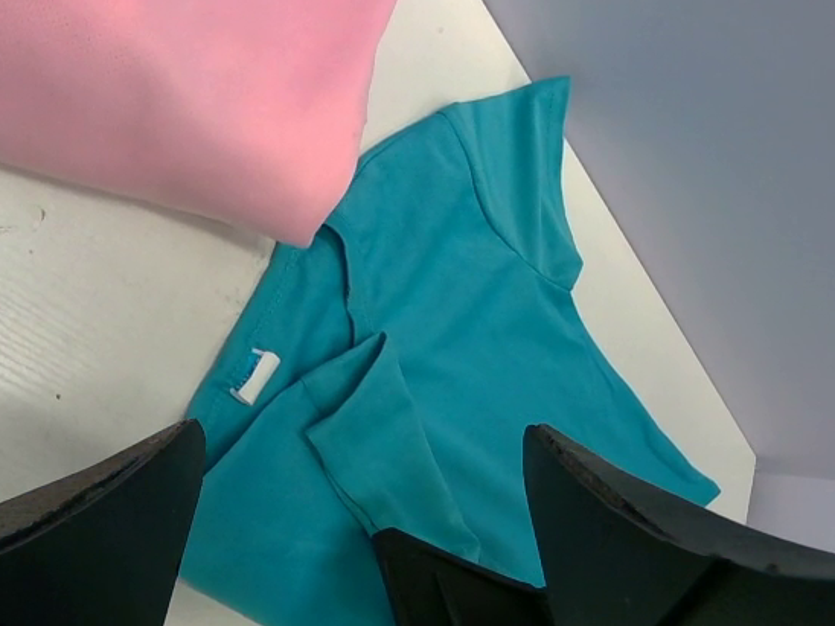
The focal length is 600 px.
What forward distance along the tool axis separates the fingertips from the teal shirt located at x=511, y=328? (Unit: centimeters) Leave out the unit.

21.2

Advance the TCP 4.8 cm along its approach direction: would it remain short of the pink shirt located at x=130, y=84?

yes

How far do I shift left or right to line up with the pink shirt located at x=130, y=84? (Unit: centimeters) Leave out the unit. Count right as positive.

-8.2

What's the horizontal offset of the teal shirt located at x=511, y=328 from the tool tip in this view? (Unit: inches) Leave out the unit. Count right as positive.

3.6

